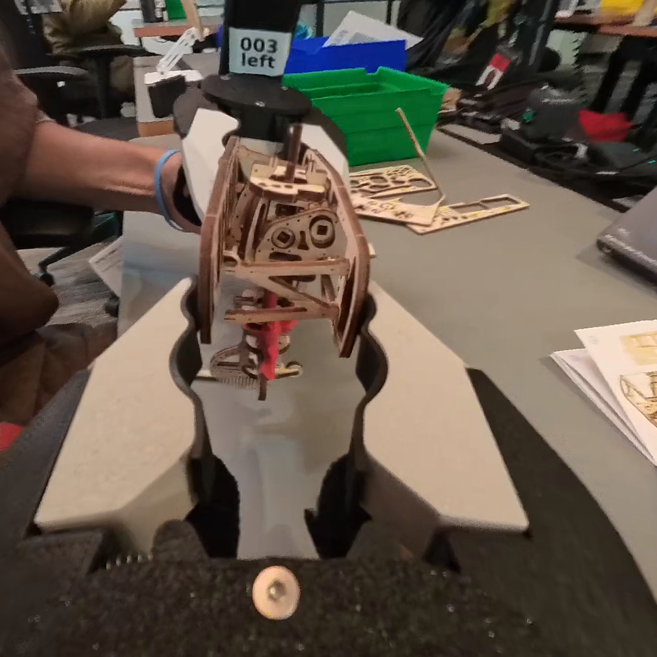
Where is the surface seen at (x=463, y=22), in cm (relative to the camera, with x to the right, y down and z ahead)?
(40.0, -93.3, 123.3)

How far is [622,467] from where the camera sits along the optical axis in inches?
9.79

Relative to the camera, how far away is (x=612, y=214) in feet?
1.687

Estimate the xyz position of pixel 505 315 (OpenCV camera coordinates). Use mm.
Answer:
(146, -12, 352)

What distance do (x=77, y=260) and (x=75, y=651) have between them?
73.87 inches

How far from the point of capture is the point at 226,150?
152 mm

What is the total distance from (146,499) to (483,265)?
1.329 ft

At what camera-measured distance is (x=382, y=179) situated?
57.8 centimetres

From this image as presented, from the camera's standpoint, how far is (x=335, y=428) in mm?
254

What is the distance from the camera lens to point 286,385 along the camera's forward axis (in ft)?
0.911

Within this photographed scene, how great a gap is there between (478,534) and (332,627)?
0.028 metres

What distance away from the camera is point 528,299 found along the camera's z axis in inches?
14.57

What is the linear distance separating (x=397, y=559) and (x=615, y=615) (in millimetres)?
27

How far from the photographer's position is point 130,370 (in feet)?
0.282

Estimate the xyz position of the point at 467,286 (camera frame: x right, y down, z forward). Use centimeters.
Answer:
(12.6, -4.0, 38.4)

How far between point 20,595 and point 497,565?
0.216ft

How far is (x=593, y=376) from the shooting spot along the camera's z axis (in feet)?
0.958
